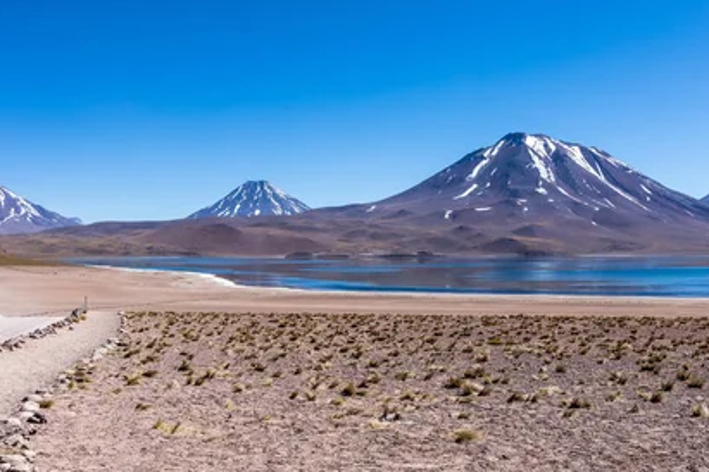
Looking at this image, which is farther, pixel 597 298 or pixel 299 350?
pixel 597 298

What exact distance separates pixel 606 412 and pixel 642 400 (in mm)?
1891

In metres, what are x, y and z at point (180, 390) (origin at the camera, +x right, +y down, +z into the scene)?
(-4.09, 3.62, 17.67)

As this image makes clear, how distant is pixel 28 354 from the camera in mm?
22784

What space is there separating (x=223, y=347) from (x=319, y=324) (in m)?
8.89

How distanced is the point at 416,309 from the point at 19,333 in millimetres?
25213

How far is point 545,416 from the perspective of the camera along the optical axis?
48.6 feet

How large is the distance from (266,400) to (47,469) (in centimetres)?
662

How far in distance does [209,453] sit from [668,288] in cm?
7209

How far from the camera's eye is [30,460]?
1049 centimetres

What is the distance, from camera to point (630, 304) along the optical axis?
5290cm

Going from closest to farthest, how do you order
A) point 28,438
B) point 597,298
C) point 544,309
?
point 28,438
point 544,309
point 597,298

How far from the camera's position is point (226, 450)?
467 inches

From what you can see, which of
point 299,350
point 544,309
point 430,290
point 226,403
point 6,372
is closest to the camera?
point 226,403

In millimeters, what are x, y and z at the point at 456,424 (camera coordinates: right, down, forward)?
(1860, 3469, 14076)

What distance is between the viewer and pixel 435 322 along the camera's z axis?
35.6 m

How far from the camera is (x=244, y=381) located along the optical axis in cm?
1929

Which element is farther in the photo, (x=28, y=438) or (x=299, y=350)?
(x=299, y=350)

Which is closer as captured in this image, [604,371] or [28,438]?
[28,438]

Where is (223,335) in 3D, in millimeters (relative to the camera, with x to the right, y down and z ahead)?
(-5352, 4044, 30705)

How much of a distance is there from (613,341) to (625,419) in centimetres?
1392

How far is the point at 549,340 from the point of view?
1109 inches

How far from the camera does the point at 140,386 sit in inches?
705
